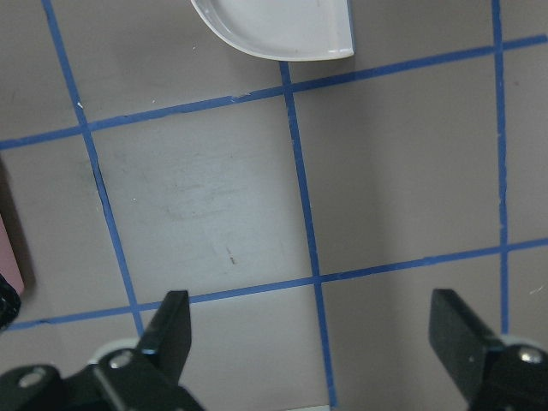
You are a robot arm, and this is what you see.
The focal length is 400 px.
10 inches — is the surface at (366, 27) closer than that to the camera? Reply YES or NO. NO
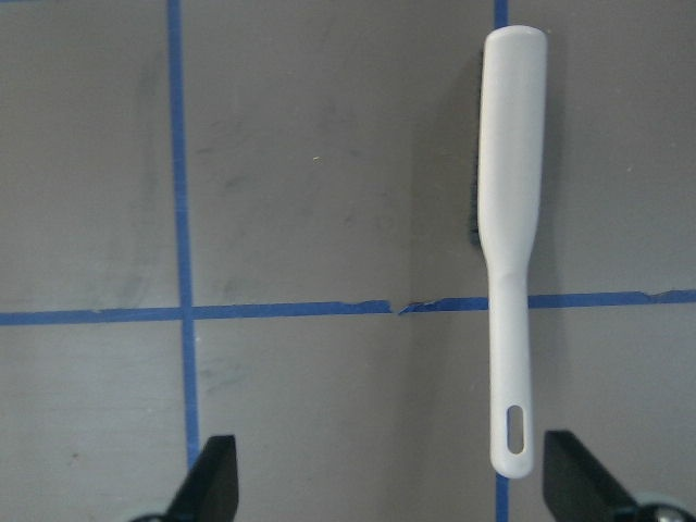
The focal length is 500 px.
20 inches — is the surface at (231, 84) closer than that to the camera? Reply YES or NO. YES
